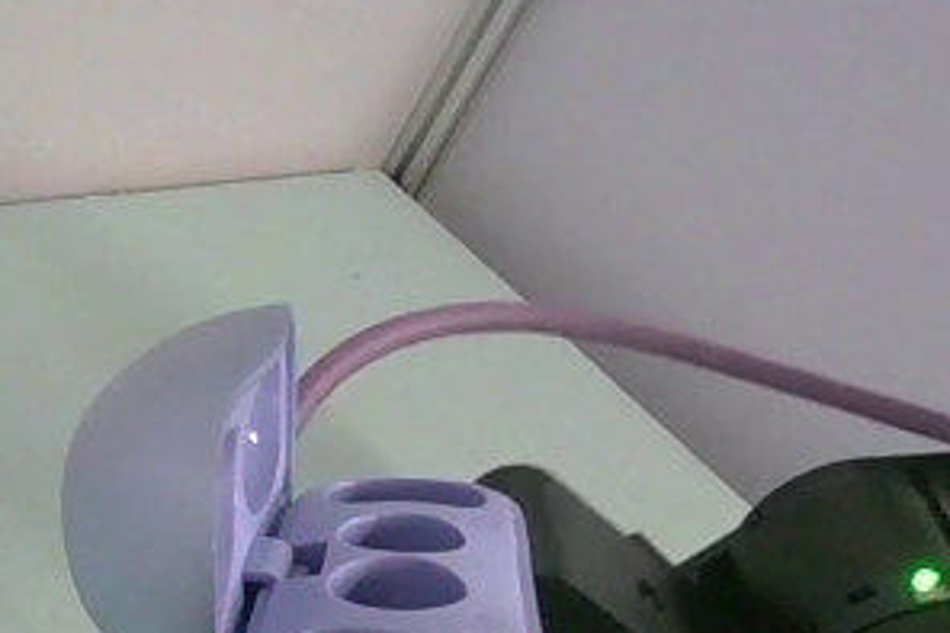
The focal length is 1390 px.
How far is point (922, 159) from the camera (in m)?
0.866
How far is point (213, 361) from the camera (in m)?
0.139
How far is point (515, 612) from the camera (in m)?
0.125
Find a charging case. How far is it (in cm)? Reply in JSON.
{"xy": [328, 605], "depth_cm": 12.3}
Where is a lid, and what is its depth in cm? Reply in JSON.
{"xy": [187, 428], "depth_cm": 12.7}
